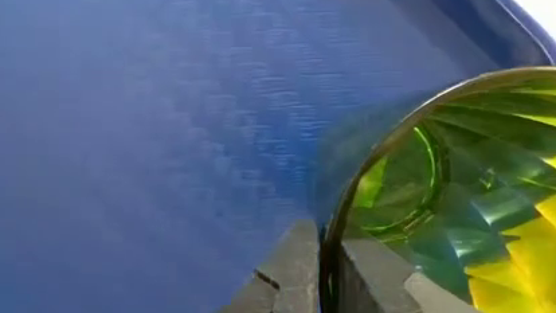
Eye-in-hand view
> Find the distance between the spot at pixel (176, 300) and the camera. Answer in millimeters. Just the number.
239
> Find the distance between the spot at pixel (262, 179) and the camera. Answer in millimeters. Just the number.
238
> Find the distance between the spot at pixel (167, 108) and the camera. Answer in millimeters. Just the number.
231
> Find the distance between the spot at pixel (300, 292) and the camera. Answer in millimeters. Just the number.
67
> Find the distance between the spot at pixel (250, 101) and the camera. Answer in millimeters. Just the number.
235
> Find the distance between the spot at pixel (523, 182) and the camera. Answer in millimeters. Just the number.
138
